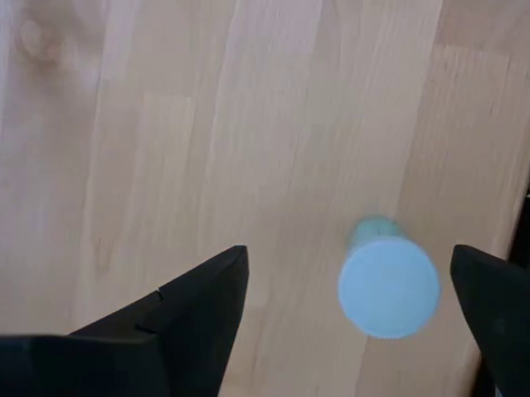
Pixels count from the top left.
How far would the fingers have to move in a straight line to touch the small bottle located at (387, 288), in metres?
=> 0.019
